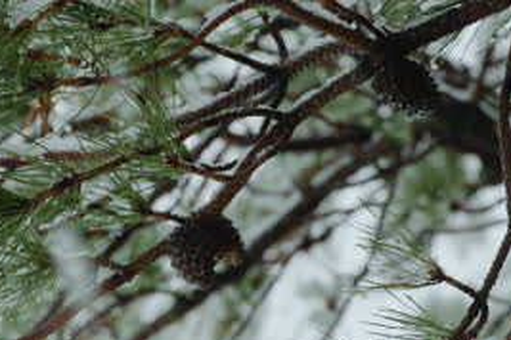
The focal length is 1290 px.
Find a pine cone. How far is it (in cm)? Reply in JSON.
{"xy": [203, 247], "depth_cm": 86.4}
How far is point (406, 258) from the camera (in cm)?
84.9
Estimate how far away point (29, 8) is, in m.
0.818
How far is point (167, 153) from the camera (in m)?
0.810
